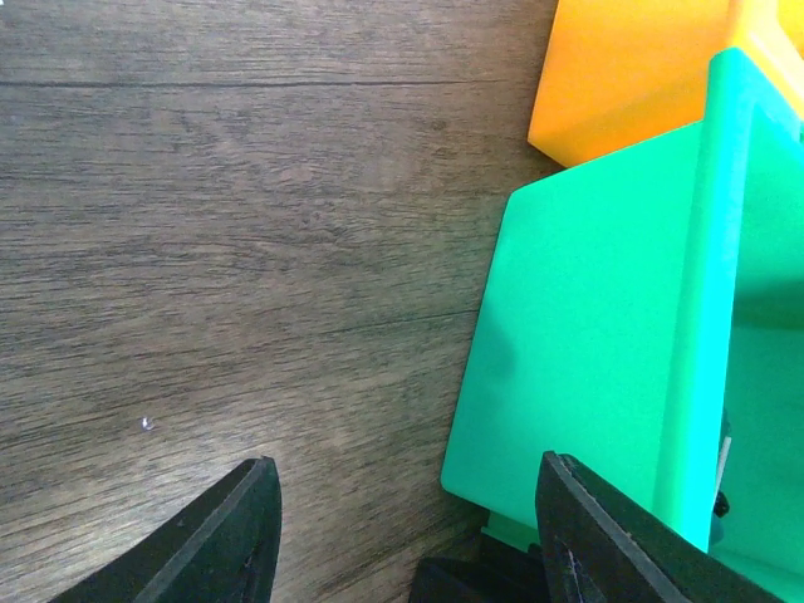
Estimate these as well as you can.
Question: Moving the orange bin at (x=623, y=76) away from the photo's centre by pushing: which side is the pusher on, right or left?
Answer: left

Question: Pushing the green plastic bin at (x=621, y=307) leftward: does that bring it nearer the image centre?
Answer: yes

